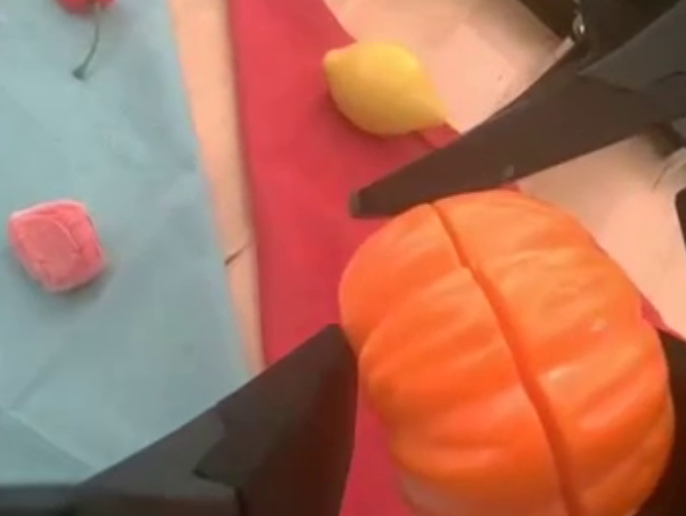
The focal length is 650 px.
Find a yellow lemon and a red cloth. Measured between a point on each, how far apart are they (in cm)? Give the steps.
Yellow lemon: at (385, 96), depth: about 29.8 cm
Red cloth: at (310, 155), depth: about 29.6 cm
Offset across the image: about 4.4 cm
Depth offset = 29.8 - 29.6 = 0.2 cm
Straight-line distance = sqrt(offset across the image^2 + depth offset^2) = sqrt(4.4^2 + 0.2^2) = 4.4 cm
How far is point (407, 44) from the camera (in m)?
0.363
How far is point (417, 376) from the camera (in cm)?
8.6
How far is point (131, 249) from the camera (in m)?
0.242
